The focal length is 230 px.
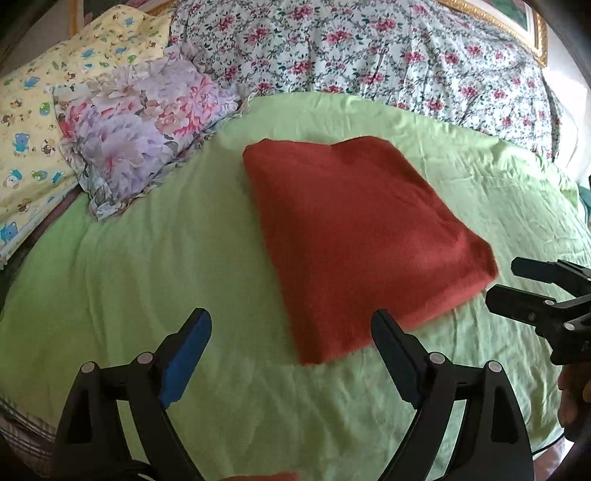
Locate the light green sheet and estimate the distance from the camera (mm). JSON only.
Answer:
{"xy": [185, 259], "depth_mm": 243}

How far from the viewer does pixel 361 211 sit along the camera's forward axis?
0.228 meters

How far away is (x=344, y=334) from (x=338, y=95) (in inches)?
20.22

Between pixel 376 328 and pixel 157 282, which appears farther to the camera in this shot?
pixel 157 282

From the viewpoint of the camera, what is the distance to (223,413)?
147 mm

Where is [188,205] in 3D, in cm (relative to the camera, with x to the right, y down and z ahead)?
(-14.7, -6.0, 29.8)

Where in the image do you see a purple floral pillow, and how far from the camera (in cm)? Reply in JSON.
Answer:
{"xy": [140, 130], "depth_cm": 28.7}

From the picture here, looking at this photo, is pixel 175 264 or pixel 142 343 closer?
pixel 142 343

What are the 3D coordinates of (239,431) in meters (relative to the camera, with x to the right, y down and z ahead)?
(-0.042, 0.149, 0.138)

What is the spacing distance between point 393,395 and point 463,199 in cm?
34.0

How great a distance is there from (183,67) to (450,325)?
676 mm

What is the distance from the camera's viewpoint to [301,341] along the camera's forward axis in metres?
0.167

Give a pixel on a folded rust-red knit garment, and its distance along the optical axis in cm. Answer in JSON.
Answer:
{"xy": [355, 237], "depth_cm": 20.6}

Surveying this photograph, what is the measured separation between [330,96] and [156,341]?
562mm

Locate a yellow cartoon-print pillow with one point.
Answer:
(33, 122)

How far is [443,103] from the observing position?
391 millimetres

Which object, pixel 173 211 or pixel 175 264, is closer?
pixel 175 264

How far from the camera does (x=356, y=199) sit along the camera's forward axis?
0.789 ft

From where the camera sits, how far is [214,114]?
1.335 ft

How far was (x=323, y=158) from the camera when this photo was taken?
30.2 centimetres

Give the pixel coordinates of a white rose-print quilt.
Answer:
(369, 48)

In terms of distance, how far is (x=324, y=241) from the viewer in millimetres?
203
